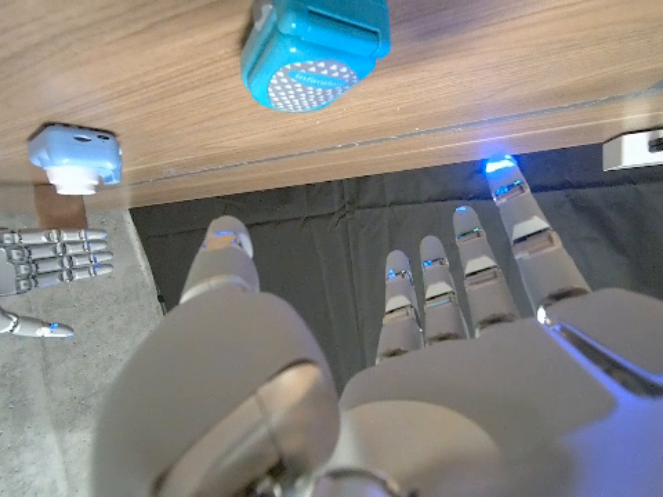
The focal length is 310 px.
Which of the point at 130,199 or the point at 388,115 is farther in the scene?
the point at 130,199

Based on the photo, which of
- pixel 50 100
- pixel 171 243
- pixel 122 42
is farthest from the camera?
pixel 171 243

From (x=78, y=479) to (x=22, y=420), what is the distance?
0.784 ft

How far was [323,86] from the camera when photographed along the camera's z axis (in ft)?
0.52

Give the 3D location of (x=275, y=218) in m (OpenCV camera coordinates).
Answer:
(-0.152, -0.074, 0.884)

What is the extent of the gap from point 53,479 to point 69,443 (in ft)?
0.26

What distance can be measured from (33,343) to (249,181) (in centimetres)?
75.2

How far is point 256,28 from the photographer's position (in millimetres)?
146

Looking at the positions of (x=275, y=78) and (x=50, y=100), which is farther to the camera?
(x=50, y=100)

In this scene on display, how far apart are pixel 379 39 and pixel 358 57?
11mm

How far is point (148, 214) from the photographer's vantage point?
42.96 inches

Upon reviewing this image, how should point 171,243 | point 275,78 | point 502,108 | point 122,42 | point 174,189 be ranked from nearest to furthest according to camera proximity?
point 275,78 → point 122,42 → point 502,108 → point 174,189 → point 171,243

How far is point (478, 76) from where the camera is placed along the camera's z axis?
233 millimetres

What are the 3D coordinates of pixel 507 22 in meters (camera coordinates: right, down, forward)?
(0.100, -0.117, 0.169)

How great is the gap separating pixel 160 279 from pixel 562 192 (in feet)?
4.08

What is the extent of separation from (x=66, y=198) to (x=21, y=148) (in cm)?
24.7

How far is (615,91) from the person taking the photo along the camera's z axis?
0.913 feet

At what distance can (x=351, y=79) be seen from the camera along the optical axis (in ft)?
0.51

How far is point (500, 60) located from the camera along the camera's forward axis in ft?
0.69

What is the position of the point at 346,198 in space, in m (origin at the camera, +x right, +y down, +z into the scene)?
(0.041, -0.117, 0.788)

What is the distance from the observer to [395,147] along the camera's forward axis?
43.8 cm

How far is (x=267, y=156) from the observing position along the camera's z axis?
17.54 inches

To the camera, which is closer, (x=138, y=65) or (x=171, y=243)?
(x=138, y=65)
